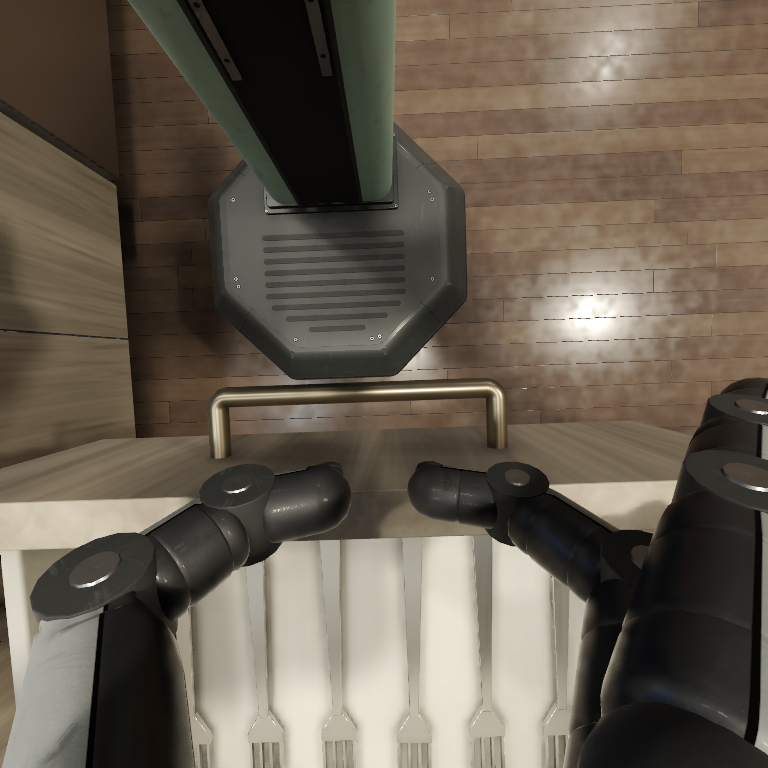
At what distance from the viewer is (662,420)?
1.035 m

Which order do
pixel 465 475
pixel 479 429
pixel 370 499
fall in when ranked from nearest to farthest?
pixel 465 475
pixel 370 499
pixel 479 429

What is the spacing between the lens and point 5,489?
172mm

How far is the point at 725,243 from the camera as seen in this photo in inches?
39.59

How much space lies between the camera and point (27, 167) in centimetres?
67.8

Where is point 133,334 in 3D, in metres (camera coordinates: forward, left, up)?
(1.036, 0.646, 0.128)

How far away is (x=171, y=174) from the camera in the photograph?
100.9cm

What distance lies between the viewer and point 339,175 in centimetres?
63.2

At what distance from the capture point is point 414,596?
0.263 metres

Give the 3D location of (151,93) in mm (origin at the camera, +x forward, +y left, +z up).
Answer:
(997, 577, 721)

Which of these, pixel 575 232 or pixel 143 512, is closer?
pixel 143 512

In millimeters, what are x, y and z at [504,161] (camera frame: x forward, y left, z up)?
(998, -300, 553)

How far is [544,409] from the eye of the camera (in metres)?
1.037

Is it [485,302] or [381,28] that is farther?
[485,302]

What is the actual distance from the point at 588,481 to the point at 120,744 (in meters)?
0.151

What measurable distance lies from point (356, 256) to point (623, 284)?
70.3cm

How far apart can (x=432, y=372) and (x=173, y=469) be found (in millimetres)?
872

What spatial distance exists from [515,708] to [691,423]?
1.042 m

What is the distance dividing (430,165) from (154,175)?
711mm

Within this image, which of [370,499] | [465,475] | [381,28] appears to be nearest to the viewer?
[465,475]

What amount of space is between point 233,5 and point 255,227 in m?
0.458

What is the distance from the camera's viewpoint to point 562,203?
1003mm

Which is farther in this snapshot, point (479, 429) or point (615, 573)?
point (479, 429)
